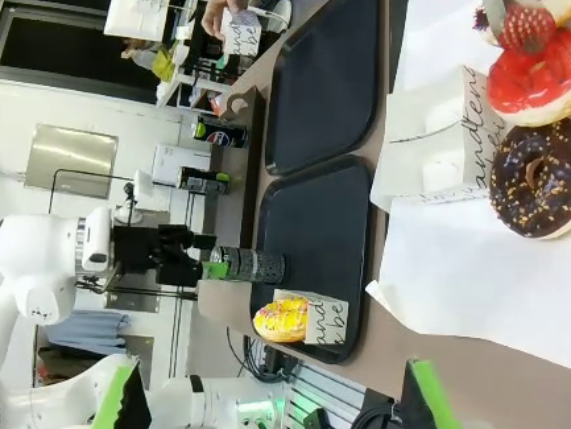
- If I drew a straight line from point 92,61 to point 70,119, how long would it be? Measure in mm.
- About 618 millimetres.
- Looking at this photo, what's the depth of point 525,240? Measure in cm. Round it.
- About 34 centimetres.
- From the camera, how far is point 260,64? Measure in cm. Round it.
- About 102 centimetres.
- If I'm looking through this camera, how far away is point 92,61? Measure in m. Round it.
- About 4.13 metres.
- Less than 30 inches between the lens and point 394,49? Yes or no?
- Yes.
